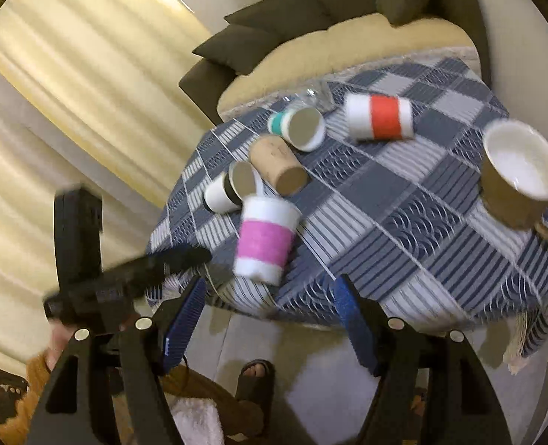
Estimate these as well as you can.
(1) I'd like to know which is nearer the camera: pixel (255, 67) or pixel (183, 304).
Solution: Pixel (183, 304).
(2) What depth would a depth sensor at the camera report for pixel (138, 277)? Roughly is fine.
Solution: 13 cm.
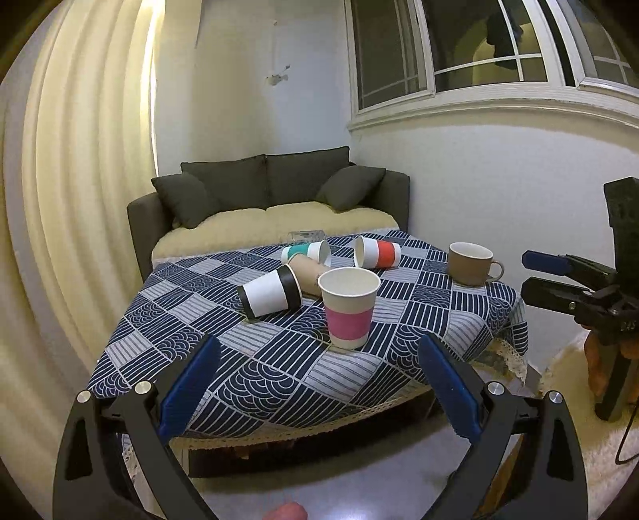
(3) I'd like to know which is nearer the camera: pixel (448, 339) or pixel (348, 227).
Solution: Pixel (448, 339).
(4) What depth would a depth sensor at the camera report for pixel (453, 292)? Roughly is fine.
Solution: 42 cm.
